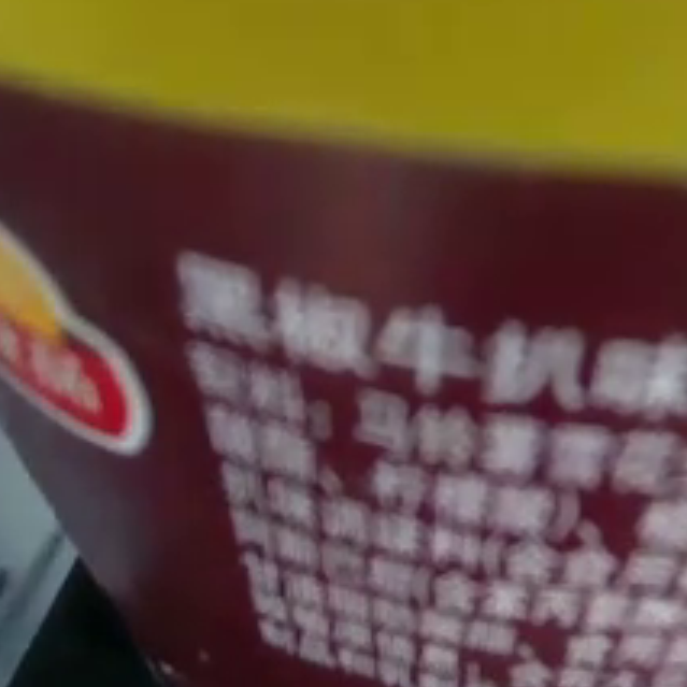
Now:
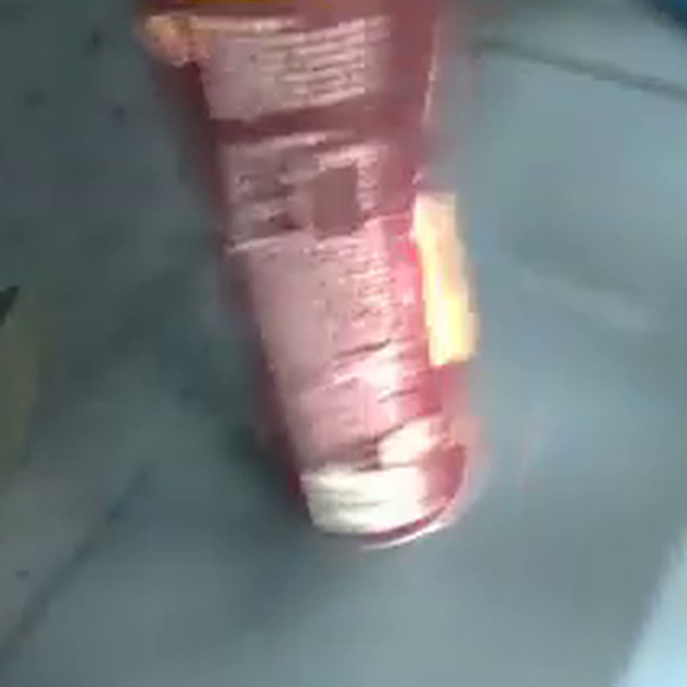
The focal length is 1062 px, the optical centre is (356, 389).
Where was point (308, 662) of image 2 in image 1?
out of view
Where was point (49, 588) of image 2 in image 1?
out of view
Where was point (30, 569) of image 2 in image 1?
out of view
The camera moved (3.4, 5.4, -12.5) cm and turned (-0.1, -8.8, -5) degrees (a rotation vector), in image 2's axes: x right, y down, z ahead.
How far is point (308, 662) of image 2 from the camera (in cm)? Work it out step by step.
Match in image 1: out of view, so can't triangulate
Estimated depth ≈ 31.1 cm
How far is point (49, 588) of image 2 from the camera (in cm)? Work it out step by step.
Match in image 1: out of view, so can't triangulate
Estimated depth ≈ 33.2 cm
